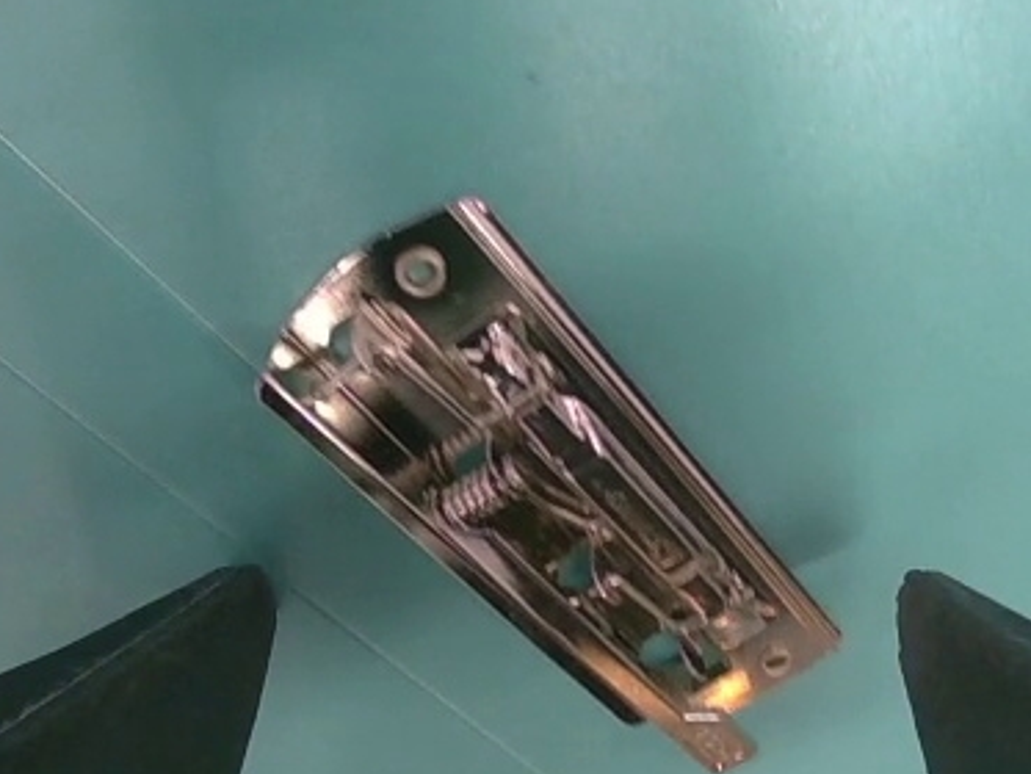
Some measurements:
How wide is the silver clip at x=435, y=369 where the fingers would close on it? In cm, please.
3.6
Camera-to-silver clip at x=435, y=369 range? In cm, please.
13.9
